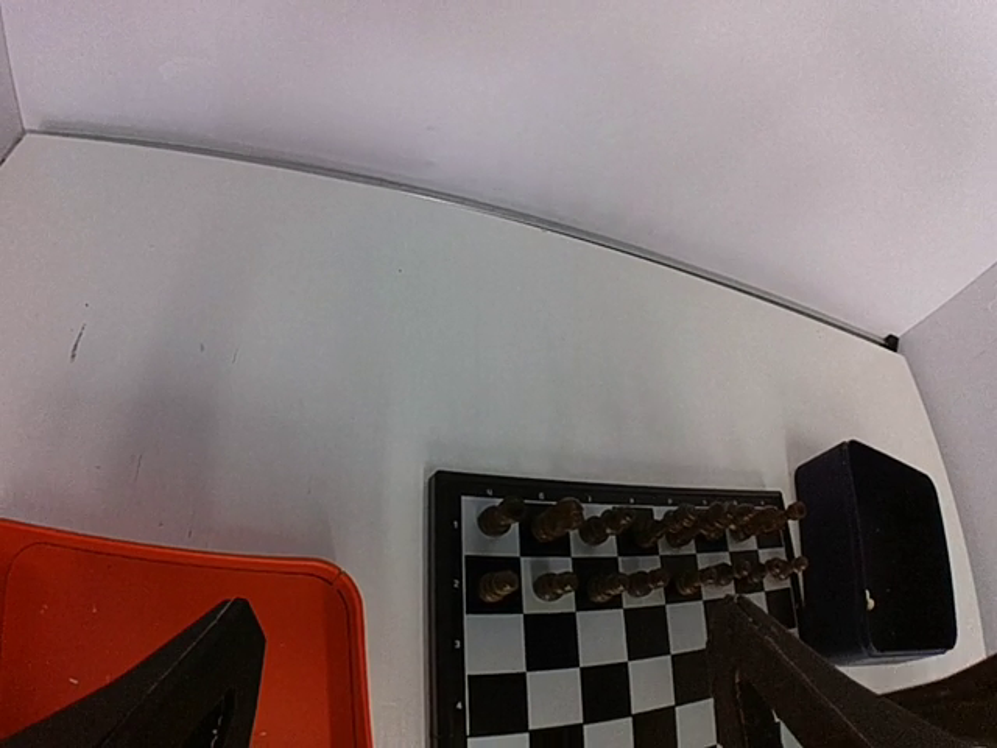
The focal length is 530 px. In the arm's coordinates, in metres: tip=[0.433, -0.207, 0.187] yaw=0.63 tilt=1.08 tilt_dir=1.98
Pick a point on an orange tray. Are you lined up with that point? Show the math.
Orange tray: at (91, 603)
Spot straight below the gripper: (363, 657)
Offset right in the image ≈ -0.133 m
Offset up in the image ≈ 0.003 m
Image right, in the arm's axes = (cos(yaw), sin(yaw)) = (cos(0.63), sin(0.63)) = (0.808, 0.589)
Image up, in the arm's axes = (-sin(yaw), cos(yaw)) = (-0.589, 0.808)
Move = offset right * image right + offset up * image up = -0.133 * (0.808, 0.589) + 0.003 * (-0.589, 0.808) = (-0.109, -0.076) m
Target = tip + move = (0.433, -0.207) + (-0.109, -0.076) = (0.324, -0.283) m
Length of the move = sqrt((-0.109)^2 + (-0.076)^2) = 0.133 m
Lined up (within 0.02 m)? 0.133 >= 0.02, so no
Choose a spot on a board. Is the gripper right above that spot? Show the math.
Board: at (572, 670)
Spot straight below the gripper: (363, 657)
Offset right in the image ≈ 0.116 m
Offset up in the image ≈ -0.003 m
Image right, in the arm's axes = (cos(yaw), sin(yaw)) = (cos(0.63), sin(0.63)) = (0.808, 0.589)
Image up, in the arm's axes = (-sin(yaw), cos(yaw)) = (-0.589, 0.808)
Move = offset right * image right + offset up * image up = 0.116 * (0.808, 0.589) + (-0.003) * (-0.589, 0.808) = (0.095, 0.066) m
Target = tip + move = (0.433, -0.207) + (0.095, 0.066) = (0.528, -0.141) m
Length of the move = sqrt(0.095^2 + 0.066^2) = 0.116 m
Lined up (within 0.02 m)? 0.116 >= 0.02, so no
